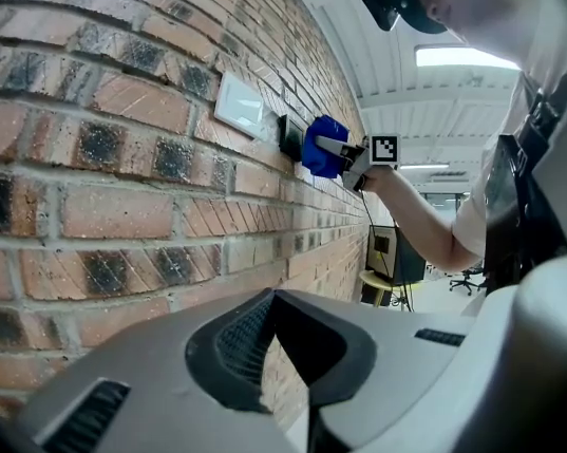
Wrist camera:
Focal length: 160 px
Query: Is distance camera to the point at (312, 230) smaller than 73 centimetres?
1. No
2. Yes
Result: 2. Yes
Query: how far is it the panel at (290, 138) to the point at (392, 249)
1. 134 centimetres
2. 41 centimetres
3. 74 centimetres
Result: 1. 134 centimetres
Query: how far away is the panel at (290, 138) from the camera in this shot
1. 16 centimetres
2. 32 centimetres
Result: 2. 32 centimetres
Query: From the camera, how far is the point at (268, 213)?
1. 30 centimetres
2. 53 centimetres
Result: 1. 30 centimetres
